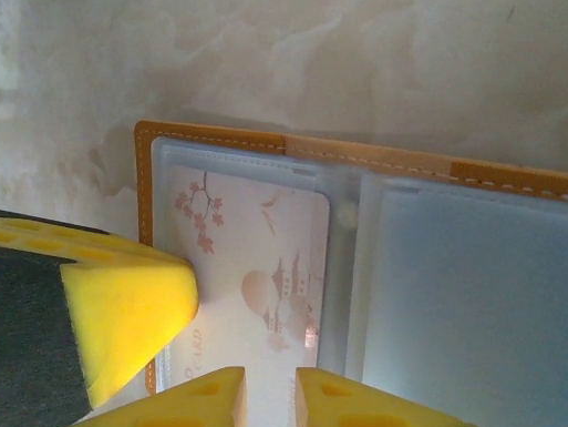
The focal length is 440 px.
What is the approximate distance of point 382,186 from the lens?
3.63 inches

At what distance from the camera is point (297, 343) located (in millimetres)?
113

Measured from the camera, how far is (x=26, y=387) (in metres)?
0.094

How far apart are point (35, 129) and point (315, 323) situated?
0.187 m

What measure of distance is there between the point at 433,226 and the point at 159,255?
0.080 meters

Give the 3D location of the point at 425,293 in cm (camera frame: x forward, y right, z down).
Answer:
(8.8, 2.8, 1.6)

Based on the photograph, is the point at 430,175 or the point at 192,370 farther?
the point at 192,370

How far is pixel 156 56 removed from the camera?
14.2 cm

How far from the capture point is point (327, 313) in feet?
0.349

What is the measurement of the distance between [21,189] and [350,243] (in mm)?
226

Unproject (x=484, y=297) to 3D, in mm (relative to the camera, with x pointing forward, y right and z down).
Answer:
(81, 37, 16)

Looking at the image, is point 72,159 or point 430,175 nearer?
point 430,175

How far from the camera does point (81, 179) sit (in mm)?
194

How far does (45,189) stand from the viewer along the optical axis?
223 millimetres

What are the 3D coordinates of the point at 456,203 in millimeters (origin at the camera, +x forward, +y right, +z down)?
(77, 30, -2)

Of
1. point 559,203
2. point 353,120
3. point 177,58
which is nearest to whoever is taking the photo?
point 559,203

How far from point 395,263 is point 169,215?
0.078 meters

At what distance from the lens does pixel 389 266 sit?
0.093 metres

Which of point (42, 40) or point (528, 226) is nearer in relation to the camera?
point (528, 226)

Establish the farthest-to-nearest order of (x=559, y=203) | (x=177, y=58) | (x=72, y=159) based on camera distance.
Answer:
(x=72, y=159)
(x=177, y=58)
(x=559, y=203)

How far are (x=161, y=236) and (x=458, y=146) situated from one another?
0.322 ft

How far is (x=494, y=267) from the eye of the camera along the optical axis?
7.9 centimetres

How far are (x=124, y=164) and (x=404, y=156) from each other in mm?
115
